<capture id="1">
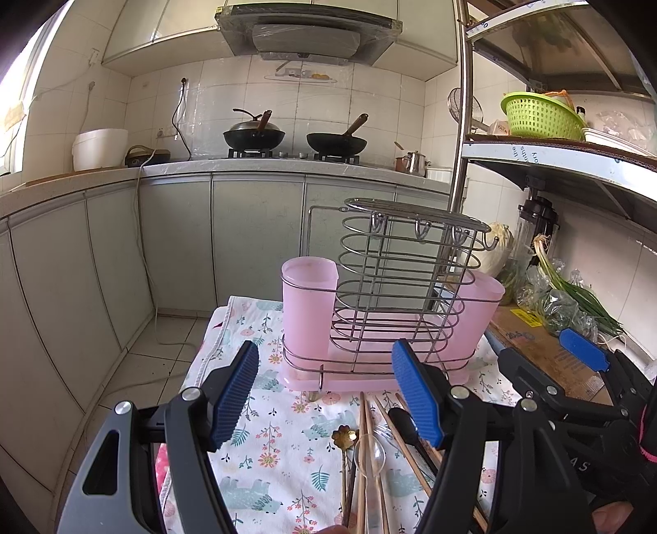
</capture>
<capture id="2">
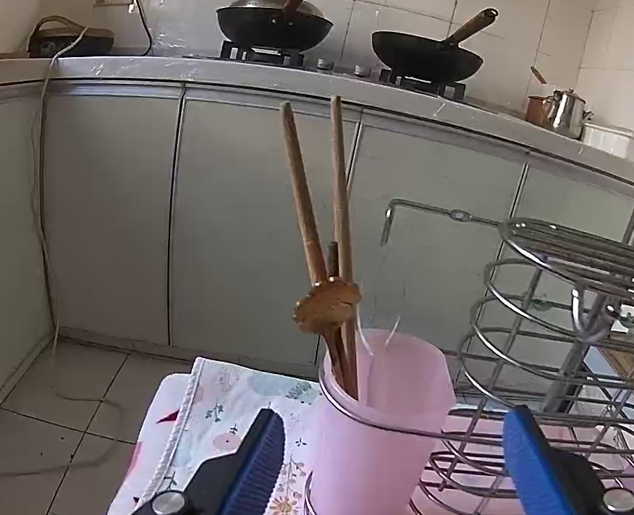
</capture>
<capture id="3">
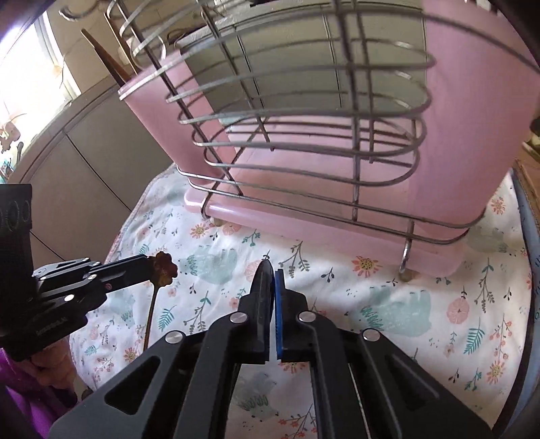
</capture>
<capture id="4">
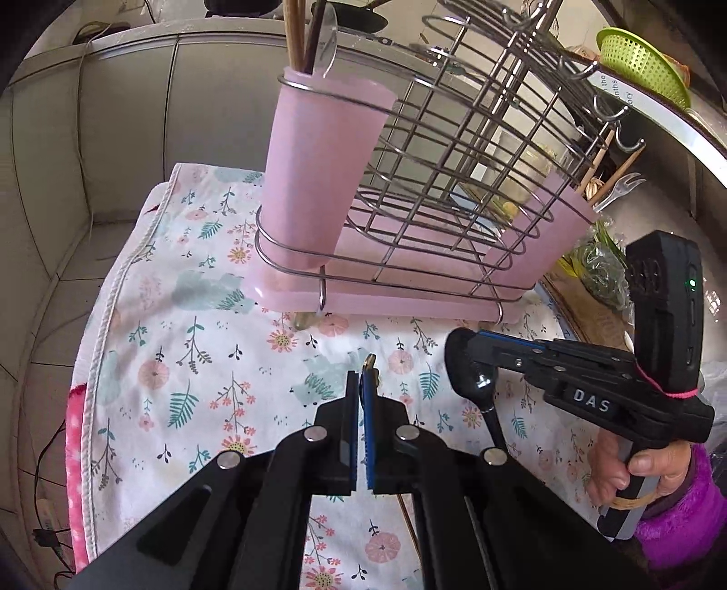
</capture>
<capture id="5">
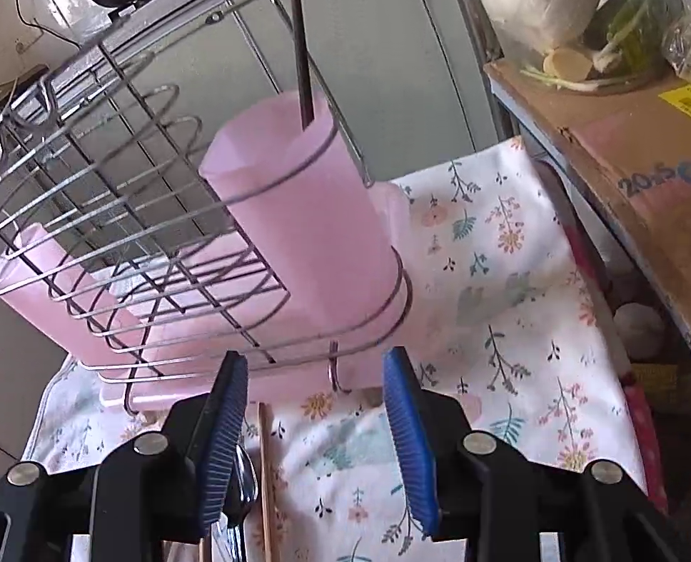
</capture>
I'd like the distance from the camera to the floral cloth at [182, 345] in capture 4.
163 mm
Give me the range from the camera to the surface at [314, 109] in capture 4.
101 mm
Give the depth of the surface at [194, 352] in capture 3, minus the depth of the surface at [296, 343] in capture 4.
-135 mm
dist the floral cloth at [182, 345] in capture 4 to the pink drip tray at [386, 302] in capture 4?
152 mm
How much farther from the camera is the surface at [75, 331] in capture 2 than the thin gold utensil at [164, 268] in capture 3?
989 mm
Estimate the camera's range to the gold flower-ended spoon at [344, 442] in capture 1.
244 mm
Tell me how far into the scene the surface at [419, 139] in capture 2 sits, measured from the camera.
930 mm
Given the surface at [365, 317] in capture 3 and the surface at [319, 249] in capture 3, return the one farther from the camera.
The surface at [319, 249] in capture 3
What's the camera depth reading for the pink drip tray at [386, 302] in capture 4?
209 mm
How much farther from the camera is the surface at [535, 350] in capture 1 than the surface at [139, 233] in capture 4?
156 mm
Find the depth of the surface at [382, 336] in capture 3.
63 mm
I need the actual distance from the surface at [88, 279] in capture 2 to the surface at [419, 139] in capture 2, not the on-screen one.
887 mm
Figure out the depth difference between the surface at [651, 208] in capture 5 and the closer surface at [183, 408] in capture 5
135 mm
